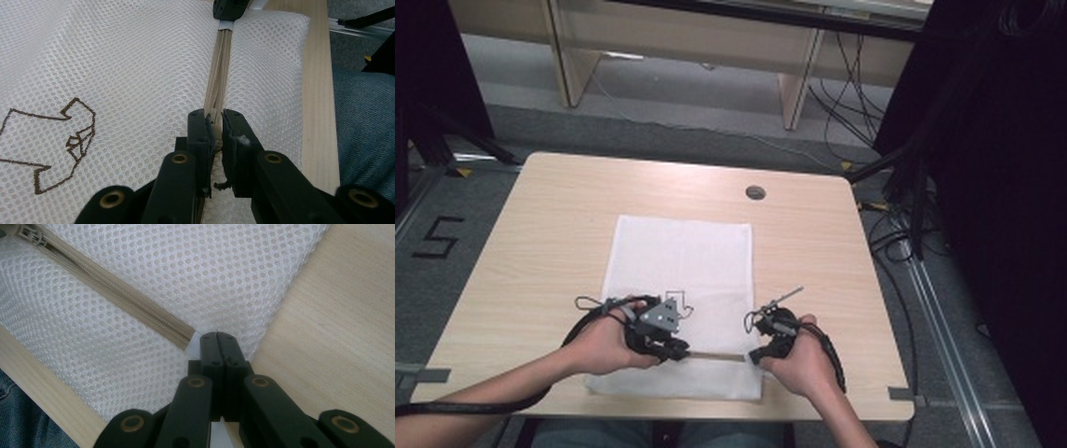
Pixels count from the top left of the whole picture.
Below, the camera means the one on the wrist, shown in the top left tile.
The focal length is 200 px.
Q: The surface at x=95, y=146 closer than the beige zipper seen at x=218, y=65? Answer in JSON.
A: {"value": true}
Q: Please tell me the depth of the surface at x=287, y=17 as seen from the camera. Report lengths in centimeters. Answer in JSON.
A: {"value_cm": 17.3}
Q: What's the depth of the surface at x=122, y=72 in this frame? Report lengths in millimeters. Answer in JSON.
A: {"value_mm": 162}
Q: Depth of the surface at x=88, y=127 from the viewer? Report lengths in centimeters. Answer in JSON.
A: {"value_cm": 14.4}
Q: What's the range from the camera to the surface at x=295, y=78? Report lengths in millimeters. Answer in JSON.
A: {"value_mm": 160}
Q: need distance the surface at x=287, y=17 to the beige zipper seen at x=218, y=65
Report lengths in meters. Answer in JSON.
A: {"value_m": 0.076}
